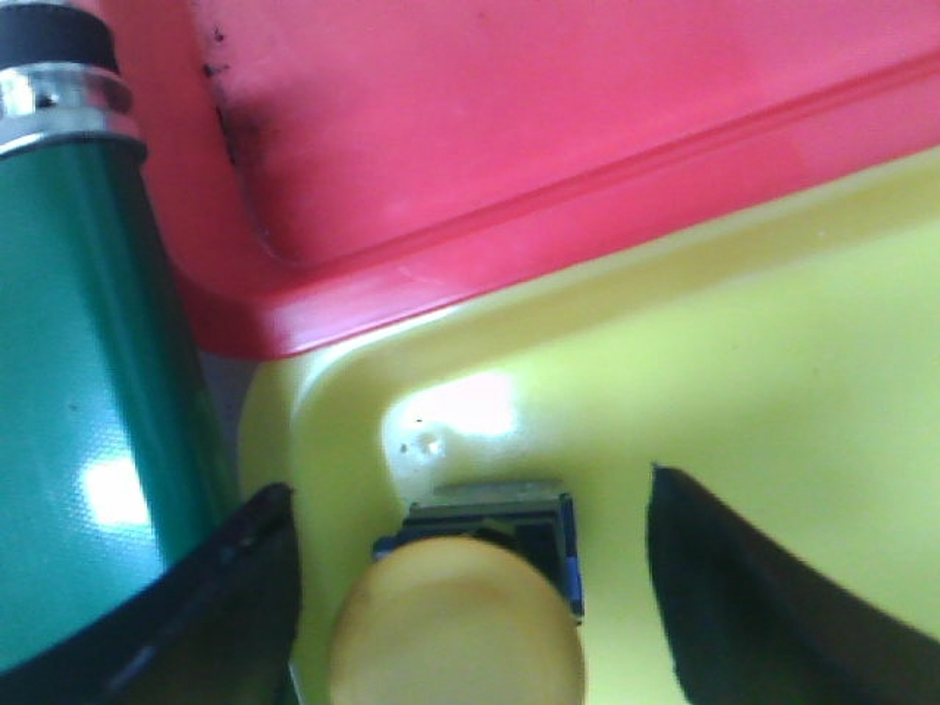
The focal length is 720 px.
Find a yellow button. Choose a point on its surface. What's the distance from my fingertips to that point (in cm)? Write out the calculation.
Where the fingertips would meet: pixel (484, 533), depth ≈ 11.7 cm
Yellow button: pixel (451, 623), depth ≈ 10.3 cm
Ahead = object depth − fingertip depth = 10.3 − 11.7 = -1.4 cm
Right of the fingertips ≈ -0.5 cm
Down from the fingertips ≈ 0.9 cm
Total distance = √(ahead² + right² + down²) = √((-1.4)² + (-0.5)² + 0.9²) = 1.7 cm
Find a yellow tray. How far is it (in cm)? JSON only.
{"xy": [755, 351], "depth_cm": 17.5}
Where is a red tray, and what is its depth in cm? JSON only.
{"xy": [432, 153], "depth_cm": 18.5}
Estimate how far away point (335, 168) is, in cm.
18.8
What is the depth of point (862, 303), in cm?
17.3
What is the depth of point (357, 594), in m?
0.109
